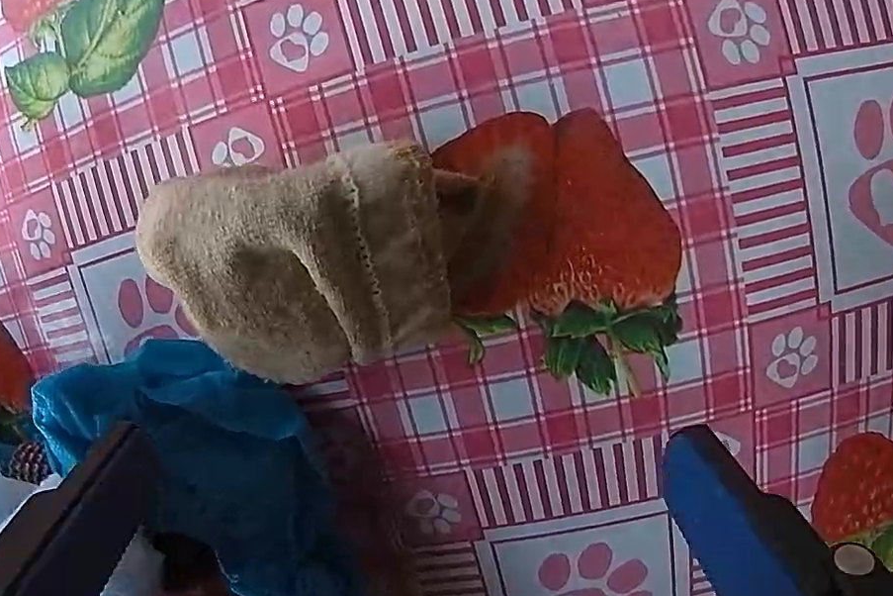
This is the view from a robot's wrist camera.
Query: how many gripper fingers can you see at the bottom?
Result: two
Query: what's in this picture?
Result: a beige, sock-like piece of fabric and a crumpled blue cloth lie on a pink checked covering printed with strawberries and paw prints.
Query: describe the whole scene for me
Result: a beige piece of fabric that looks like a sock lies on a pink and white covering with checks, stripes, paw prints and strawberries. a crumpled blue cloth sits below it on the left. dark gripper fingers reach in from the bottom corners, the right one with a blue face.
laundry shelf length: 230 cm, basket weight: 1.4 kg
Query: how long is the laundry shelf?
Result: 230 cm
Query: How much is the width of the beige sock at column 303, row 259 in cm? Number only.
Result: 4.7
